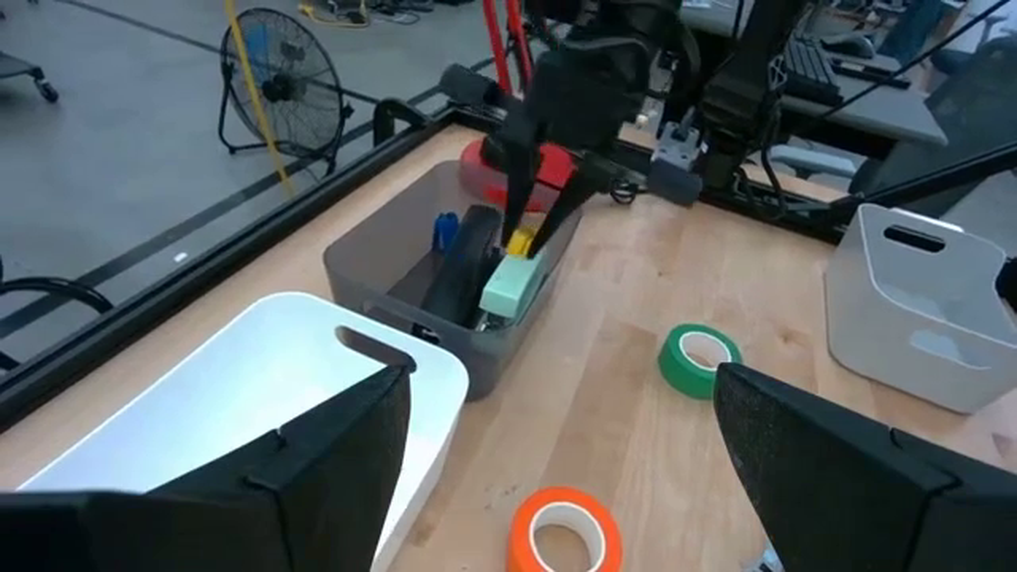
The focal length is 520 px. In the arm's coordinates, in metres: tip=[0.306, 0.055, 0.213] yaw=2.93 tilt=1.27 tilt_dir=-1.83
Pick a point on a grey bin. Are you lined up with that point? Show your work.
Grey bin: pixel (378, 266)
Spot straight below the gripper: below the picture
Error right in the picture ≈ -0.092 m
Error up in the picture ≈ 0.265 m
Picture right, in the arm's axes = (cos(yaw), sin(yaw)) = (cos(2.93), sin(2.93)) = (-0.978, 0.210)
Picture up, in the arm's axes = (-sin(yaw), cos(yaw)) = (-0.210, -0.978)
Move = error right * picture right + error up * picture up = -0.092 * (-0.978, 0.210) + 0.265 * (-0.210, -0.978) = (0.034, -0.278) m
Goal = tip + move = (0.306, 0.055) + (0.034, -0.278) = (0.340, -0.223) m
Length of the move = sqrt(0.034^2 + (-0.278)^2) = 0.280 m
Lined up (within 0.02 m)? 0.280 >= 0.02, so no
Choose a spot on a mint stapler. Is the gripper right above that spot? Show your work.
Mint stapler: pixel (512, 285)
Spot straight below the gripper: below the picture
Error right in the picture ≈ 0.013 m
Error up in the picture ≈ 0.230 m
Picture right, in the arm's axes = (cos(yaw), sin(yaw)) = (cos(2.93), sin(2.93)) = (-0.978, 0.210)
Picture up, in the arm's axes = (-sin(yaw), cos(yaw)) = (-0.210, -0.978)
Move = error right * picture right + error up * picture up = 0.013 * (-0.978, 0.210) + 0.230 * (-0.210, -0.978) = (-0.061, -0.222) m
Goal = tip + move = (0.306, 0.055) + (-0.061, -0.222) = (0.245, -0.167) m
Length of the move = sqrt((-0.061)^2 + (-0.222)^2) = 0.230 m
Lined up (within 0.02 m)? 0.230 >= 0.02, so no
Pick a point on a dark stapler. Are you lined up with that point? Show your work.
Dark stapler: pixel (458, 285)
Spot straight below the gripper: below the picture
Error right in the picture ≈ -0.027 m
Error up in the picture ≈ 0.240 m
Picture right, in the arm's axes = (cos(yaw), sin(yaw)) = (cos(2.93), sin(2.93)) = (-0.978, 0.210)
Picture up, in the arm's axes = (-sin(yaw), cos(yaw)) = (-0.210, -0.978)
Move = error right * picture right + error up * picture up = -0.027 * (-0.978, 0.210) + 0.240 * (-0.210, -0.978) = (-0.024, -0.240) m
Goal = tip + move = (0.306, 0.055) + (-0.024, -0.240) = (0.282, -0.185) m
Length of the move = sqrt((-0.024)^2 + (-0.240)^2) = 0.241 m
Lined up (within 0.02 m)? 0.241 >= 0.02, so no
